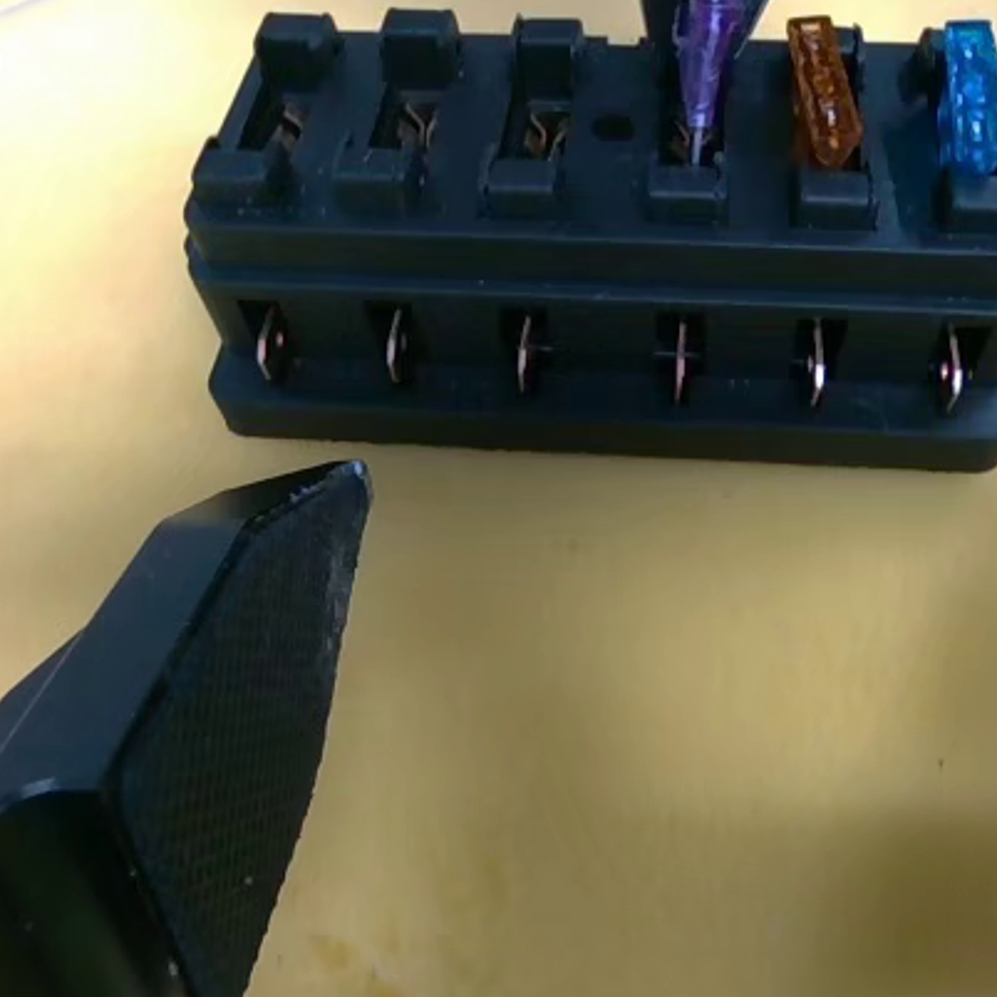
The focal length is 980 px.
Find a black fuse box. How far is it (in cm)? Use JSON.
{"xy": [457, 244], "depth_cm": 10.1}
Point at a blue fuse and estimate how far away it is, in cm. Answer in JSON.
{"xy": [970, 115], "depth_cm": 9.8}
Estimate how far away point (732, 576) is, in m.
0.11
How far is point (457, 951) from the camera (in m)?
0.09
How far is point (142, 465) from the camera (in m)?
0.12
